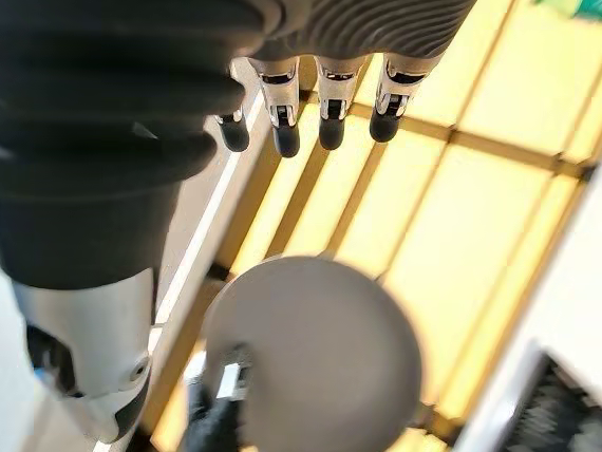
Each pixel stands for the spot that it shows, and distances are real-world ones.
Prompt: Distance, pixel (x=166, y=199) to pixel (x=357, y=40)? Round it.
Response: 6 cm

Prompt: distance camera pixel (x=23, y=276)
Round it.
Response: 7 cm

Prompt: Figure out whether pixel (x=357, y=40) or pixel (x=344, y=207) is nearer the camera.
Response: Pixel (x=357, y=40)

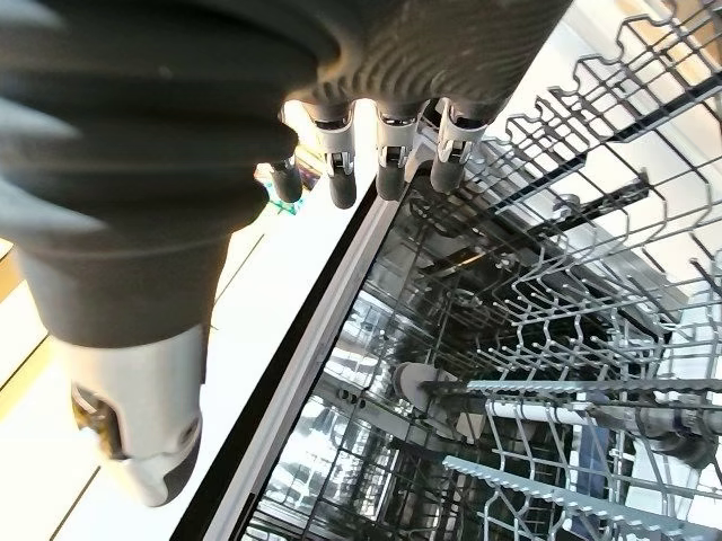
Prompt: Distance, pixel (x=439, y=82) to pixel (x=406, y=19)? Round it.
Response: 2 cm

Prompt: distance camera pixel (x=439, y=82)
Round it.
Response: 8 cm

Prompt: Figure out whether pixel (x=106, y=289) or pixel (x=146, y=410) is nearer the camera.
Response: Pixel (x=106, y=289)

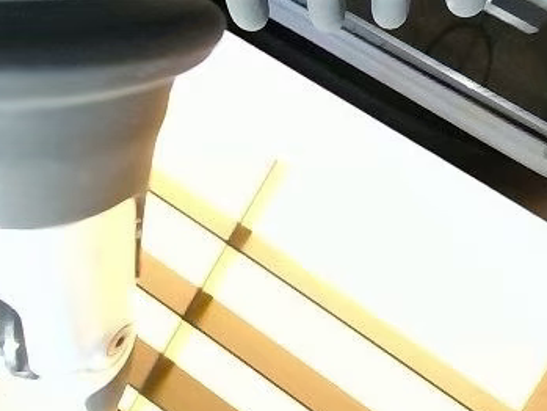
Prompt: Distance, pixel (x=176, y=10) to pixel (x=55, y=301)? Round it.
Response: 6 cm

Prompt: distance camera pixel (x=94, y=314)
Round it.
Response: 12 cm

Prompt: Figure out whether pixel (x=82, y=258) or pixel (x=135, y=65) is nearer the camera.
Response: Pixel (x=135, y=65)

